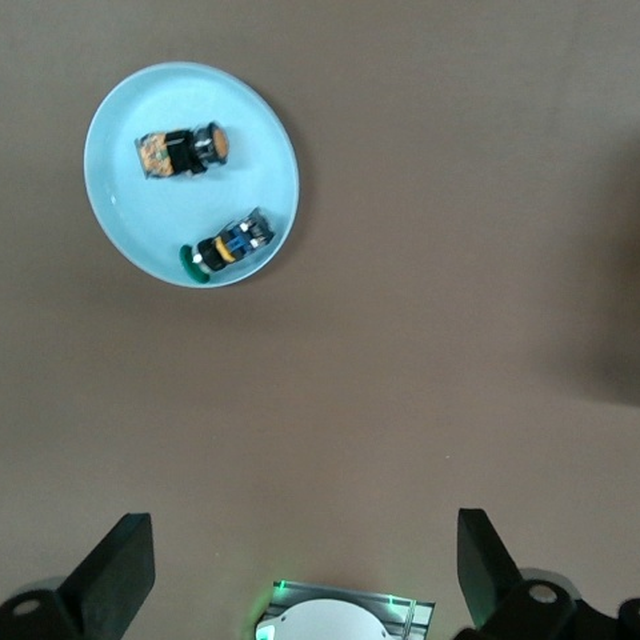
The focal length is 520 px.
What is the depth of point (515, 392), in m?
0.501
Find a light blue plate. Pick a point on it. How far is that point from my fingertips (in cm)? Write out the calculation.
Where the fingertips would meet: pixel (309, 521), depth ≈ 16.4 cm
Light blue plate: pixel (148, 216), depth ≈ 46.1 cm
Forward = object depth - fingertip depth = 46.1 - 16.4 = 29.7 cm
Right of the fingertips ≈ -16.2 cm
Down from the fingertips ≈ -16.0 cm
Distance = sqrt(forward^2 + right^2 + down^2) = sqrt(29.7^2 + (-16.2)^2 + (-16.0)^2) = 37.4 cm
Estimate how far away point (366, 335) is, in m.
0.491
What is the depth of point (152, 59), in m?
0.417
